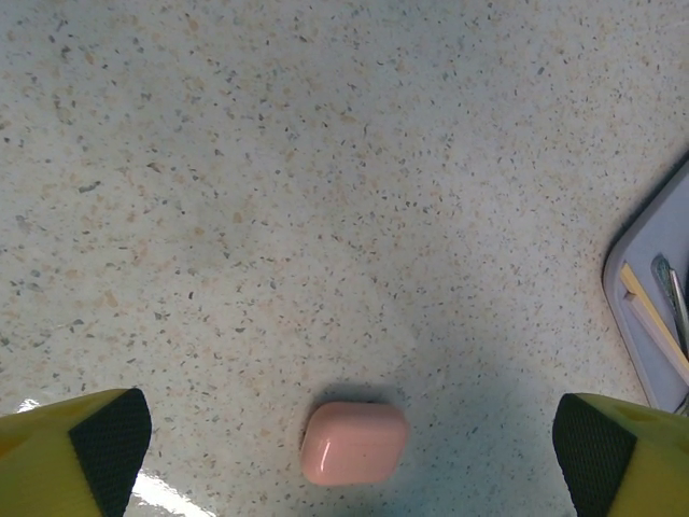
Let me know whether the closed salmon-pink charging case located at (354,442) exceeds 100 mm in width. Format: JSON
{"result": false}

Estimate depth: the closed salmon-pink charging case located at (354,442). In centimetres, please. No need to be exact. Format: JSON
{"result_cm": 21}

